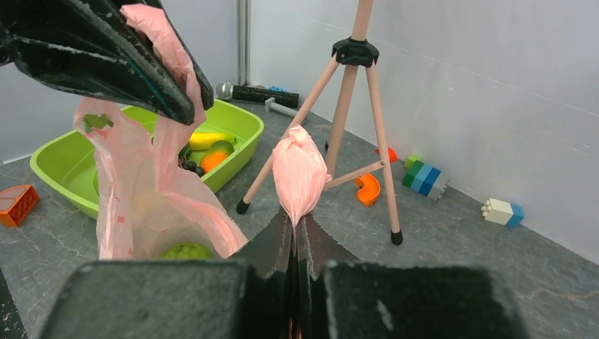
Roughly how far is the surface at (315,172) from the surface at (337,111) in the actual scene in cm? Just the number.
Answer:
37.5
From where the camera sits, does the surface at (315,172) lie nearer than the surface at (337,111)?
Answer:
Yes.
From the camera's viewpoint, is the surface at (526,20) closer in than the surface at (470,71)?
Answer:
Yes.
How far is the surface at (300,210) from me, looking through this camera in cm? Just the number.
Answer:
11.6
